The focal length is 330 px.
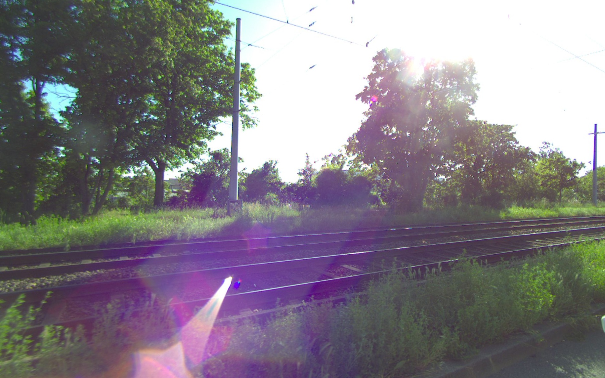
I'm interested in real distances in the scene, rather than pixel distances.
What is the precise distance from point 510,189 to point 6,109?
184 ft

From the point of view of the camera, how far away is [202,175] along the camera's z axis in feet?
83.4

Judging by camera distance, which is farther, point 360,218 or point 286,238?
point 360,218

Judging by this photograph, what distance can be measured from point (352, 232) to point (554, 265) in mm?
6600

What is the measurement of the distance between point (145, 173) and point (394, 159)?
72.2 ft

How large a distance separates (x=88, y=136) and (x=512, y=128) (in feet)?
153

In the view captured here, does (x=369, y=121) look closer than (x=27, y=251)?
No

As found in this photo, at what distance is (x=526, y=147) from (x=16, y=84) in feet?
153

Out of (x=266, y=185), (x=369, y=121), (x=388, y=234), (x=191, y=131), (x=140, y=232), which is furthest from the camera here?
(x=266, y=185)

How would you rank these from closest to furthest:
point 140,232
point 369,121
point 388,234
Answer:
point 140,232 → point 388,234 → point 369,121

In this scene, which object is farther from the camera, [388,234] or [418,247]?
[388,234]

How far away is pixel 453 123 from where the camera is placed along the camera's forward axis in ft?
84.4

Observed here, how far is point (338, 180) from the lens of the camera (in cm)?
2886

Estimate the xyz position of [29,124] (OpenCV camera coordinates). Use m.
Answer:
(-11.05, -2.51, 13.14)

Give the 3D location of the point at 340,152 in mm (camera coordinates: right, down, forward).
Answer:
(4692, -4254, 40100)

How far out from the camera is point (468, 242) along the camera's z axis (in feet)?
29.7

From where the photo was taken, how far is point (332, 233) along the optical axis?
10465 mm

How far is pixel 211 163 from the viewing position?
25.3 m

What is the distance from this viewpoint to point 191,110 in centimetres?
2201

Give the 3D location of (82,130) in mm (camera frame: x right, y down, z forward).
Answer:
(-10382, -2648, 15314)

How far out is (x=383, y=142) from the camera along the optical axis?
25281 millimetres

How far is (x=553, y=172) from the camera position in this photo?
3695 cm

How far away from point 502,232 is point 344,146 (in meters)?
26.5
